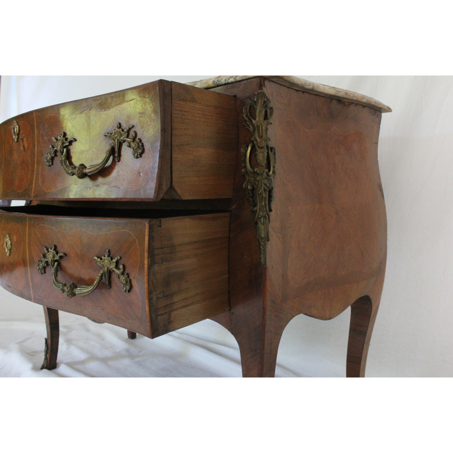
[request] How broad is the brass hardware at pixel (260,165) in m? Leave out the unit.
[reply] 0.06
[request] Estimate depth: the cabriole leg at pixel (360,335). Answer in m. Leave out the unit.
[reply] 1.66
[request] Depth to the drawer side panel at pixel (190,270), please. Answer in m. Leave out the unit.
[reply] 1.23
[request] Checking: how far is the scrolled brass pull at pixel (110,152) from my camera right now in m? Leave out the unit.
[reply] 1.21
